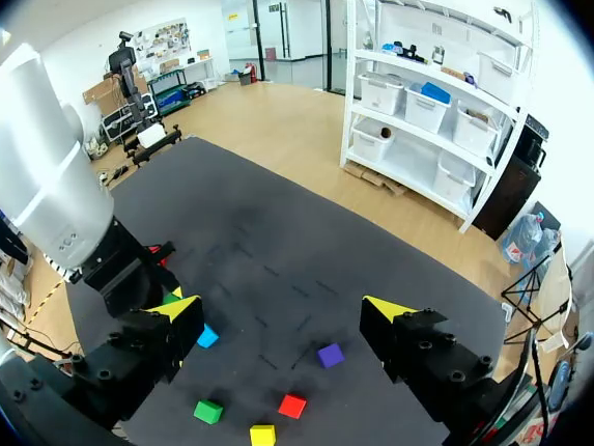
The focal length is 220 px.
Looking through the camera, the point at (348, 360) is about 1 foot away.
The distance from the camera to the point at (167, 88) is 9 feet.
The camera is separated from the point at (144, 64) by 7 feet.
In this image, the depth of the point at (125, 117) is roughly 7 feet.
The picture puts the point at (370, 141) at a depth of 5 feet.
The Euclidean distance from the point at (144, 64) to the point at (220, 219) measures 12 feet.
